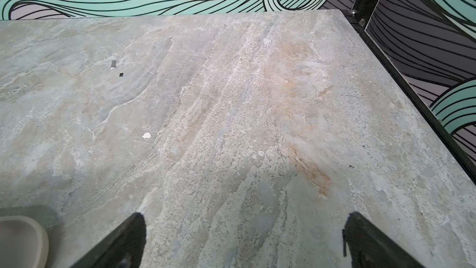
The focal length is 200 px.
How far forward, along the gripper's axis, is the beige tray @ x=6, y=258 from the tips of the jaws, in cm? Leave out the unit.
2.4
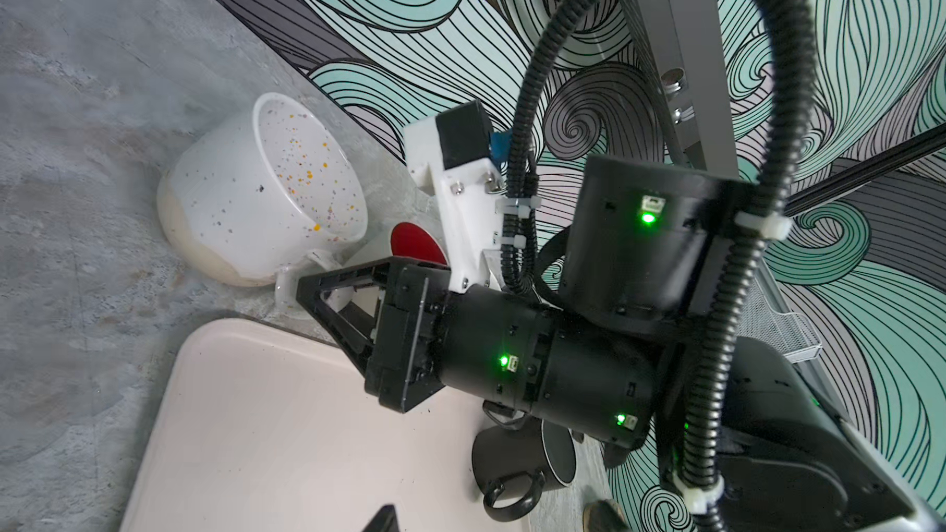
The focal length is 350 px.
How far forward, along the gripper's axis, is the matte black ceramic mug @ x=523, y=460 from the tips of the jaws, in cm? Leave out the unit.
21.0
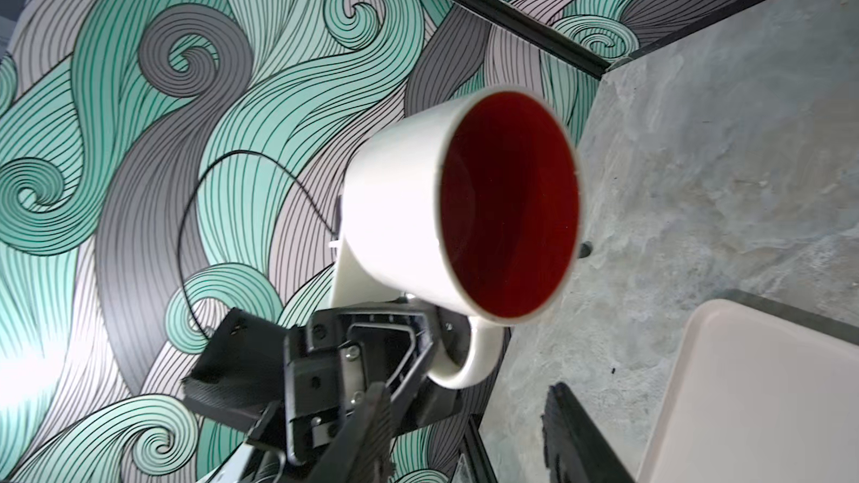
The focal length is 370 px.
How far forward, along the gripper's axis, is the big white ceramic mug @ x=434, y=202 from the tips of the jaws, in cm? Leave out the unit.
3.5
